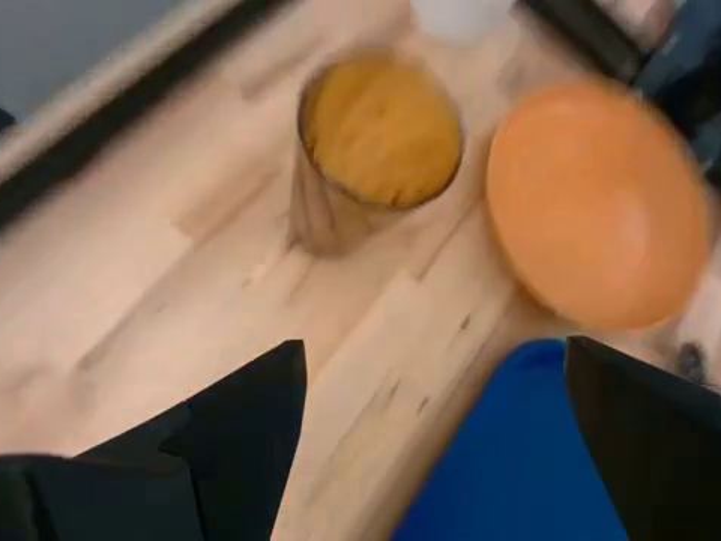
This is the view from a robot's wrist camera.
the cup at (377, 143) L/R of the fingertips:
Left
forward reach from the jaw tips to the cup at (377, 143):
0.21 m
